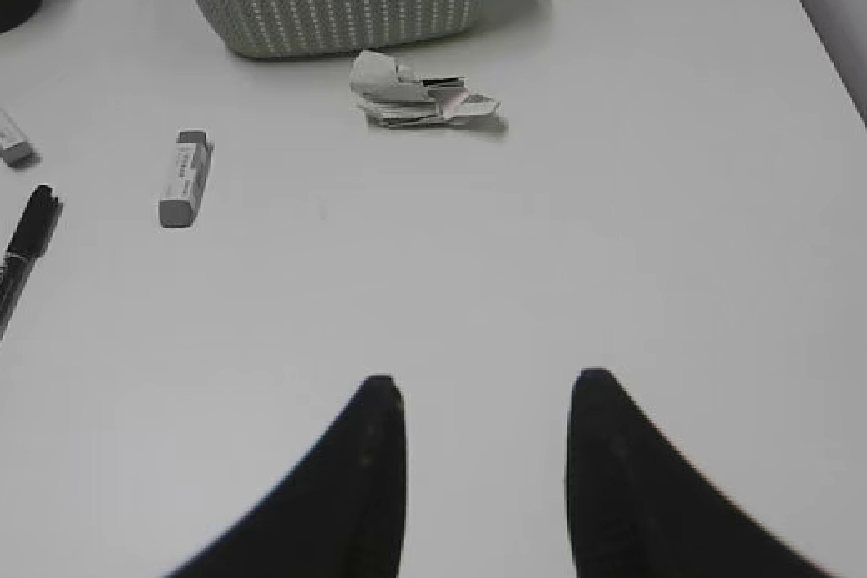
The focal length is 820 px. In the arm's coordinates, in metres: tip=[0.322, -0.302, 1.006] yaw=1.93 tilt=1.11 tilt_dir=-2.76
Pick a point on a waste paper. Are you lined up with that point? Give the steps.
Waste paper: at (416, 90)
Going straight down, the gripper lands: below the picture
Offset right in the picture ≈ -0.045 m
Offset up in the picture ≈ 0.328 m
Picture right, in the arm's axes = (cos(yaw), sin(yaw)) = (cos(1.93), sin(1.93)) = (-0.352, 0.936)
Picture up, in the arm's axes = (-sin(yaw), cos(yaw)) = (-0.936, -0.352)
Move = offset right * picture right + offset up * picture up = -0.045 * (-0.352, 0.936) + 0.328 * (-0.936, -0.352) = (-0.291, -0.158) m
Target = tip + move = (0.322, -0.302) + (-0.291, -0.158) = (0.031, -0.460) m
Distance to move = sqrt((-0.291)^2 + (-0.158)^2) = 0.331 m
Lined up (within 0.02 m)? 0.331 >= 0.02, so no
